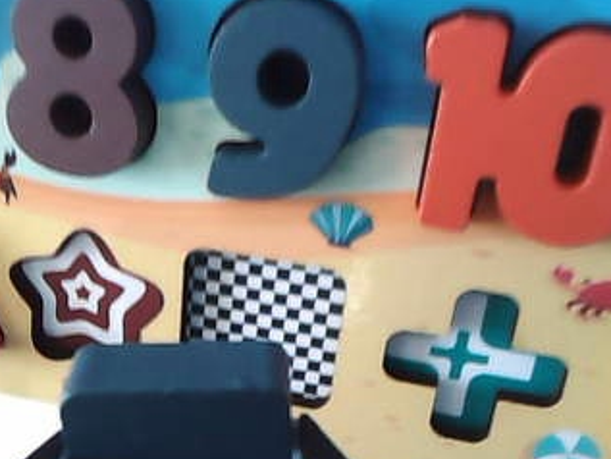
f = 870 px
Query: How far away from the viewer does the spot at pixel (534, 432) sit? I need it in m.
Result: 0.204 m
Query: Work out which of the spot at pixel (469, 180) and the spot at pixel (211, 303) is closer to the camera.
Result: the spot at pixel (469, 180)
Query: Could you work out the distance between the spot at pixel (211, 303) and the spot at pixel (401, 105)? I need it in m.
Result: 0.065 m
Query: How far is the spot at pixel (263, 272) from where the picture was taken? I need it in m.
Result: 0.203 m
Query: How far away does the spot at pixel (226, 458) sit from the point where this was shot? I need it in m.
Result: 0.117 m
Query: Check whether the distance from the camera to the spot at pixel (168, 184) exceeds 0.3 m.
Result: no
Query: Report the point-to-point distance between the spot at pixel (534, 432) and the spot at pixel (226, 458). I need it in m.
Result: 0.109 m
